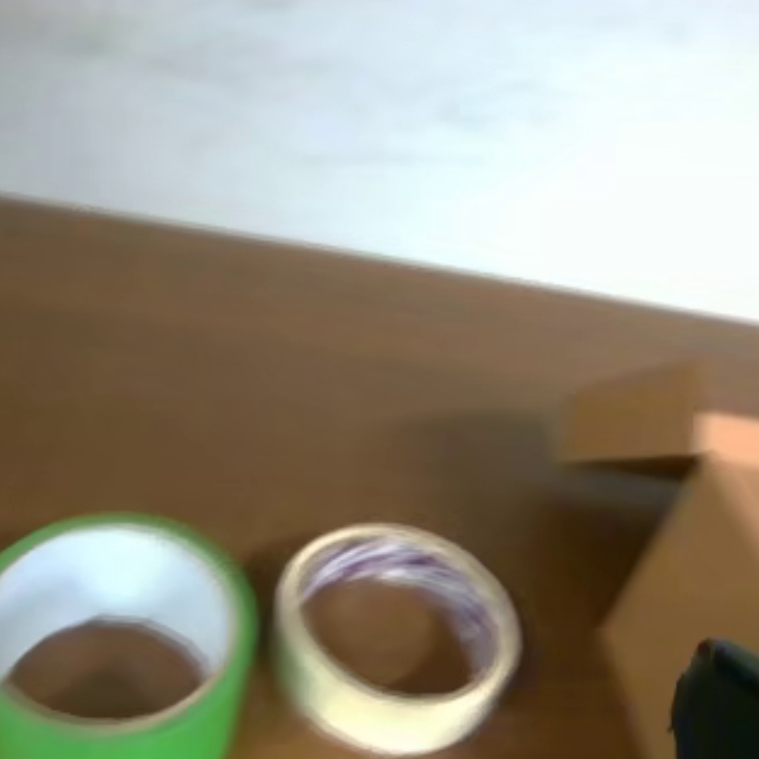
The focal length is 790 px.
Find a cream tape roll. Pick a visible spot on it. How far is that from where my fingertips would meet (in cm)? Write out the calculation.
Where the fingertips would meet: pixel (298, 685), depth ≈ 9.5 cm
Cream tape roll: pixel (392, 723), depth ≈ 26.9 cm
Forward = object depth - fingertip depth = 26.9 - 9.5 = 17.4 cm
Right of the fingertips ≈ 3.0 cm
Down from the fingertips ≈ 7.5 cm
Straight-line distance = √(forward² + right² + down²) = √(17.4² + 3.0² + 7.5²) = 19.2 cm
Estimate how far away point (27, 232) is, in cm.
56.4
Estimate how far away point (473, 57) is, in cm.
54.5
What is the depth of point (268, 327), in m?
0.51
